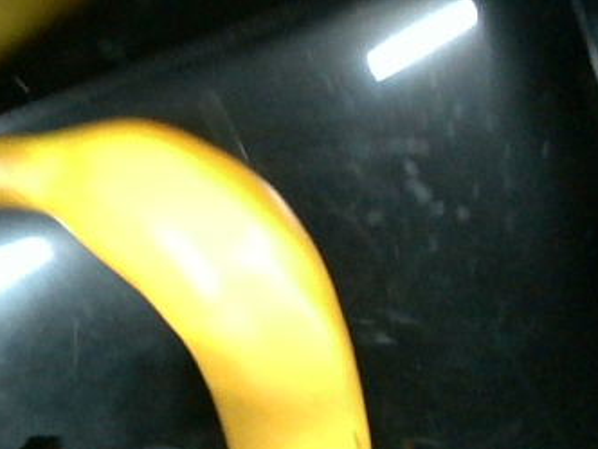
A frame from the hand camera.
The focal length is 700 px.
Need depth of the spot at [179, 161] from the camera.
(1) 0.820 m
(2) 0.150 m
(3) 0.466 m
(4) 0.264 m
(2)
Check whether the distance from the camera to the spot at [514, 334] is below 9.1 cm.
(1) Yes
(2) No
(2)
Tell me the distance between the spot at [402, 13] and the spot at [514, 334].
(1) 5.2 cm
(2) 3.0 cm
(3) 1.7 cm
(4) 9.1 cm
(4)
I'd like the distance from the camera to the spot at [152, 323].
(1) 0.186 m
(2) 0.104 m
(1)
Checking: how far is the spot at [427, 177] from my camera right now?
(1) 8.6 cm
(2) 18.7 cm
(2)
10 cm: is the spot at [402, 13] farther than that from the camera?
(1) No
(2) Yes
(2)
